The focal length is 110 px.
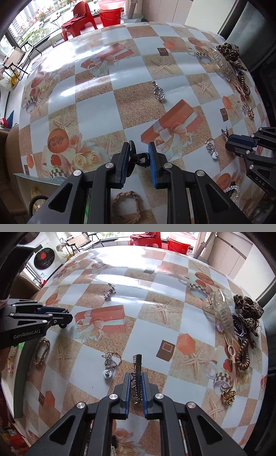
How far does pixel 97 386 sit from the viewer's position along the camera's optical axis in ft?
0.438

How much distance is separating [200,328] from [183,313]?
0.122 ft

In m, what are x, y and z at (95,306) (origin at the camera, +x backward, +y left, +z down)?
(-0.168, 0.070, -0.077)

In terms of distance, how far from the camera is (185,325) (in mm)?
147

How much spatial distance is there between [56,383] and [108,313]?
150mm

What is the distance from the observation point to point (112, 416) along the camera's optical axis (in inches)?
2.56

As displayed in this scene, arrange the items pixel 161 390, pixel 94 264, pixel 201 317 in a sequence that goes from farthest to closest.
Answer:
pixel 94 264 > pixel 201 317 > pixel 161 390

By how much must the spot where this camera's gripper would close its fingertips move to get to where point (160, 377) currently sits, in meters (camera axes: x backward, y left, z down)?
(-0.002, -0.032, 0.000)

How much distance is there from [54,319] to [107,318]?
0.274 ft

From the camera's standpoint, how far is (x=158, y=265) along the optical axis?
0.605 feet

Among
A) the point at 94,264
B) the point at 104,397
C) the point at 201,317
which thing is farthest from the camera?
the point at 94,264

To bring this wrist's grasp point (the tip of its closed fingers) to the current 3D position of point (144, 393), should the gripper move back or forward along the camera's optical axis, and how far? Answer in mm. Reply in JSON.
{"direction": "back", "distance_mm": 46}

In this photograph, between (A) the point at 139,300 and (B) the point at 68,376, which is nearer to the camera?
(B) the point at 68,376

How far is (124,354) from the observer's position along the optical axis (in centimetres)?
14.3

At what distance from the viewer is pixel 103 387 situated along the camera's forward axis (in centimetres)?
13.3

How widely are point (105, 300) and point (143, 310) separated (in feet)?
0.238

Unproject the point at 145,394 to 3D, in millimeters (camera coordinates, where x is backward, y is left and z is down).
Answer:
(-83, -8, 37)

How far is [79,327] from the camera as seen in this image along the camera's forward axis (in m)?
0.160

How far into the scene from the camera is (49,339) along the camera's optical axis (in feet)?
0.527

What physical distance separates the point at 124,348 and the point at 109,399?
0.269ft

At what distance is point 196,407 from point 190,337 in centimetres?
10.7

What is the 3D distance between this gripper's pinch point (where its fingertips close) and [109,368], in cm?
3.9

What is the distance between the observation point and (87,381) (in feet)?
0.447

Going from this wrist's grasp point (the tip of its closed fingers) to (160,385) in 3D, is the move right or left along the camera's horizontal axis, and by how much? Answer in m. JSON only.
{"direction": "right", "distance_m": 0.031}

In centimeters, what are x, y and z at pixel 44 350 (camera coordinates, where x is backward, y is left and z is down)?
(-15.0, 17.5, 0.3)

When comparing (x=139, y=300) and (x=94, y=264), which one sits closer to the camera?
(x=139, y=300)

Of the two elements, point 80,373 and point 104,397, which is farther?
point 80,373
